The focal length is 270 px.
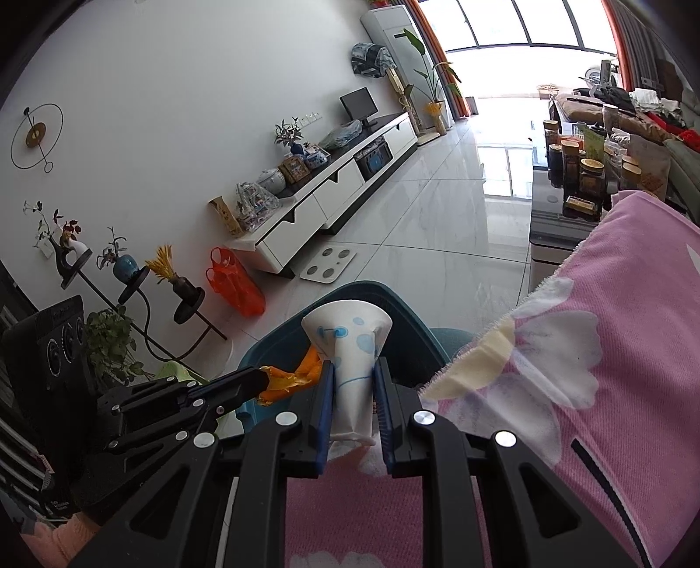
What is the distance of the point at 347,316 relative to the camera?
0.132 m

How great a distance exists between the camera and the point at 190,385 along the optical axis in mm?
151

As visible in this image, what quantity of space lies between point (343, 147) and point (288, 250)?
98.5 centimetres

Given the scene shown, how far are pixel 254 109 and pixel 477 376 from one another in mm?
2019

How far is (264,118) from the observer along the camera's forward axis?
148.6 cm

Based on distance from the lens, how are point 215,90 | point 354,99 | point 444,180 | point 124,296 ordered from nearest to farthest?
point 124,296
point 215,90
point 444,180
point 354,99

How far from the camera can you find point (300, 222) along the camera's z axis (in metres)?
1.544

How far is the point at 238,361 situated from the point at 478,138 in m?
2.787

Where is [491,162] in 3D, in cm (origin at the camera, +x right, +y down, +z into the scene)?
(108.3, -109.3, 168.6)

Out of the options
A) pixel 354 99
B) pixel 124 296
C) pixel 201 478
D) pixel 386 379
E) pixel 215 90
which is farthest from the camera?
pixel 354 99

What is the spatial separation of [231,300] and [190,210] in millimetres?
608

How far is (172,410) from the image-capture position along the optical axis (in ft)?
0.452

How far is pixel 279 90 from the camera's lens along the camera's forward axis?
148.5 centimetres

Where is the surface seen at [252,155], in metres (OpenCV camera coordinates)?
(-0.670, -0.985, 1.516)

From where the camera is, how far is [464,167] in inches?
69.40

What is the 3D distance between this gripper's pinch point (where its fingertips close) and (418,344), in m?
0.115

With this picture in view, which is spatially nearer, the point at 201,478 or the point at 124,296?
the point at 201,478

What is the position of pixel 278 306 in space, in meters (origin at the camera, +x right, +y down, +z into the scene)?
(-0.424, 0.018, 1.498)

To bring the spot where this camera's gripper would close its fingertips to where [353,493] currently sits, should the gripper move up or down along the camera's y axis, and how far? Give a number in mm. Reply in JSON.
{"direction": "down", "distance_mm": 57}

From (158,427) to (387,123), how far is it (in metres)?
2.507

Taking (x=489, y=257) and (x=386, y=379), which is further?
(x=489, y=257)

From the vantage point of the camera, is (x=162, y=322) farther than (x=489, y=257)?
Yes

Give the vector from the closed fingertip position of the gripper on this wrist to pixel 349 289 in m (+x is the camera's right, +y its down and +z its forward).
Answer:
(-0.004, -0.051, 0.159)

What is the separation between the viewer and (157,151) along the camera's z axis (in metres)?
1.060

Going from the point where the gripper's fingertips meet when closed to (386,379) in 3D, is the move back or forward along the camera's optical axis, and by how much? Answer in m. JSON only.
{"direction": "back", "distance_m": 0.028}

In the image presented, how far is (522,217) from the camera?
1192mm

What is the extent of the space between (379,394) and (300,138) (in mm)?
2018
